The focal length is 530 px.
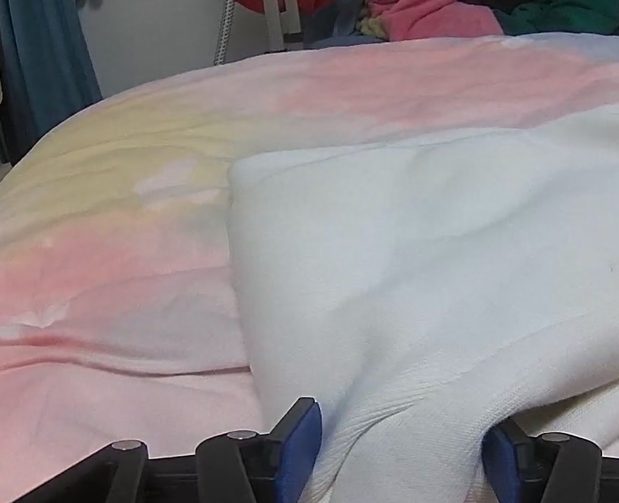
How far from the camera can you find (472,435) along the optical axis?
11.3 centimetres

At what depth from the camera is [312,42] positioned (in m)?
1.437

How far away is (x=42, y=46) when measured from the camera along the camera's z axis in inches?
63.39

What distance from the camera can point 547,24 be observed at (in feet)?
4.173
